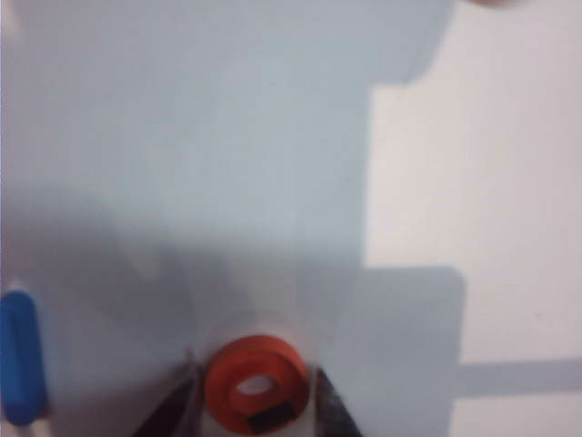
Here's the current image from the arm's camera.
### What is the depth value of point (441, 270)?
Point (441, 270) lies at roughly 9.7 centimeters from the camera.

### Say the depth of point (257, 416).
Point (257, 416) lies at roughly 9.5 centimeters from the camera.

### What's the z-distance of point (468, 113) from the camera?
The image puts point (468, 113) at a depth of 8.6 centimeters.

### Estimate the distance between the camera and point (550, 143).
The distance from the camera to point (550, 143) is 9.0 centimeters.

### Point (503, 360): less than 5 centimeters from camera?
No

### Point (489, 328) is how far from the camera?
Seen from the camera, point (489, 328) lies at a depth of 10.2 centimeters.

